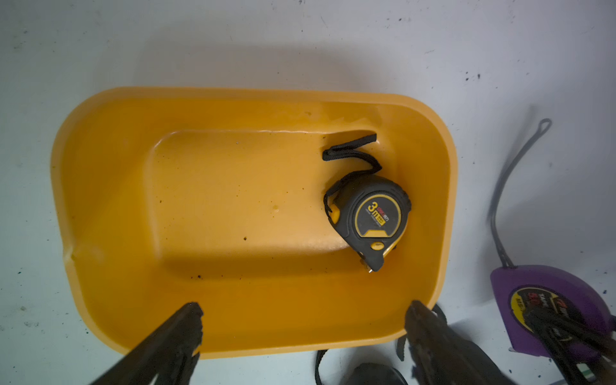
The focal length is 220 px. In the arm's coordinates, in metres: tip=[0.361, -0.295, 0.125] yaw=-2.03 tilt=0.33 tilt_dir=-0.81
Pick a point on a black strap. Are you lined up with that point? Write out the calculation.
Black strap: pixel (341, 151)
Going straight down, the gripper lands at: (291, 226)
Error right in the picture ≈ 0.044 m
Error up in the picture ≈ 0.065 m
Picture right, in the arm's axes = (cos(yaw), sin(yaw)) = (cos(-2.03), sin(-2.03)) = (-0.443, -0.896)
Picture up, in the arm's axes = (-sin(yaw), cos(yaw)) = (0.896, -0.443)
Move = error right · picture right + error up · picture up = 0.044 · (-0.443, -0.896) + 0.065 · (0.896, -0.443) = (0.039, -0.068) m
New position = tip + move = (0.361, -0.295) + (0.039, -0.068) = (0.400, -0.363) m
Length of the move = √(0.039² + (-0.068)²) = 0.078 m
Lined up (within 0.02 m)? 0.078 ≥ 0.02, so no
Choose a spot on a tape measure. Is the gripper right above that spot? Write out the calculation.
Tape measure: pixel (369, 209)
Going straight down, the gripper lands at: (291, 226)
Error right in the picture ≈ 0.060 m
Error up in the picture ≈ 0.022 m
Picture right, in the arm's axes = (cos(yaw), sin(yaw)) = (cos(-2.03), sin(-2.03)) = (-0.443, -0.896)
Picture up, in the arm's axes = (-sin(yaw), cos(yaw)) = (0.896, -0.443)
Move = error right · picture right + error up · picture up = 0.060 · (-0.443, -0.896) + 0.022 · (0.896, -0.443) = (-0.007, -0.064) m
New position = tip + move = (0.361, -0.295) + (-0.007, -0.064) = (0.354, -0.359) m
Length of the move = √((-0.007)² + (-0.064)²) = 0.064 m
Lined up (within 0.02 m)? 0.064 ≥ 0.02, so no
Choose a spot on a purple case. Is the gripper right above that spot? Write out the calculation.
Purple case: pixel (540, 285)
Going straight down, the gripper lands at: (291, 226)
Error right in the picture ≈ 0.219 m
Error up in the picture ≈ -0.047 m
Picture right, in the arm's axes = (cos(yaw), sin(yaw)) = (cos(-2.03), sin(-2.03)) = (-0.443, -0.896)
Picture up, in the arm's axes = (-sin(yaw), cos(yaw)) = (0.896, -0.443)
Move = error right · picture right + error up · picture up = 0.219 · (-0.443, -0.896) + (-0.047) · (0.896, -0.443) = (-0.139, -0.175) m
New position = tip + move = (0.361, -0.295) + (-0.139, -0.175) = (0.222, -0.470) m
Length of the move = √((-0.139)² + (-0.175)²) = 0.223 m
Lined up (within 0.02 m)? 0.223 ≥ 0.02, so no
